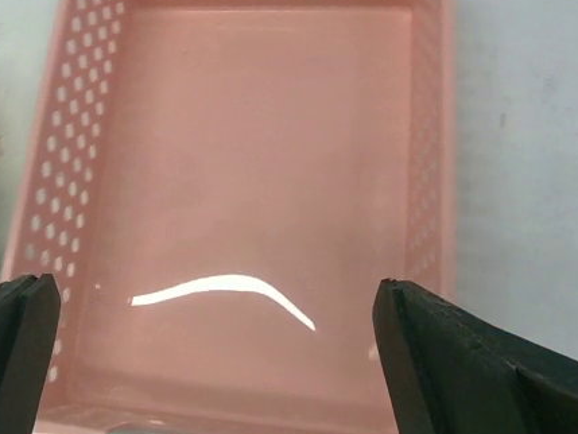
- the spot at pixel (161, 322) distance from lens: 13.4 in
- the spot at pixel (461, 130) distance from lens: 14.4 in
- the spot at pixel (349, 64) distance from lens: 15.0 in
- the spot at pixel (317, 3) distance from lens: 15.2 in
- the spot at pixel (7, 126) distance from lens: 15.2 in
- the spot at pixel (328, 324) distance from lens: 13.2 in
